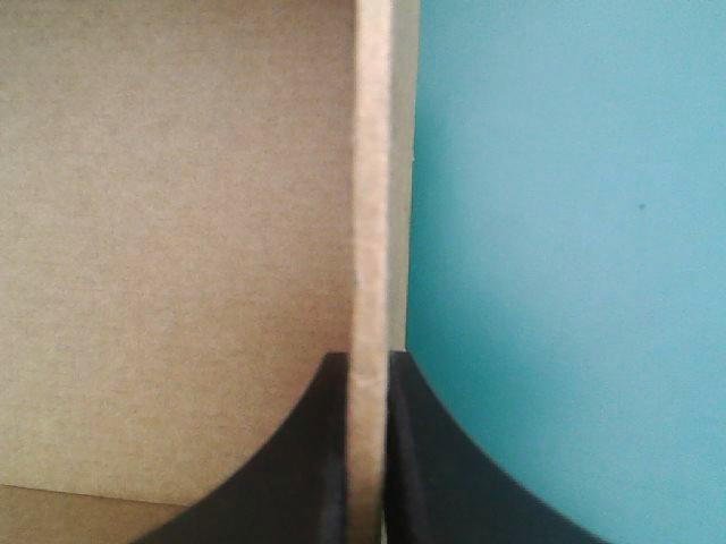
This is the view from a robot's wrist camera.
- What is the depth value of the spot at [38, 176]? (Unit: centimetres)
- approx. 18.5 centimetres
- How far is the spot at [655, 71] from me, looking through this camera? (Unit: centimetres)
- approx. 22.6 centimetres
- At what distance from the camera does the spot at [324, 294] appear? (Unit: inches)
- approx. 7.0 inches
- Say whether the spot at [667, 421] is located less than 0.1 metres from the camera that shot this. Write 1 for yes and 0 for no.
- 0
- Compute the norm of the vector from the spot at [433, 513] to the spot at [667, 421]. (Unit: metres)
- approx. 0.193 metres
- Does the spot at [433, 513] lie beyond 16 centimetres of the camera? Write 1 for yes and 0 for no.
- 0
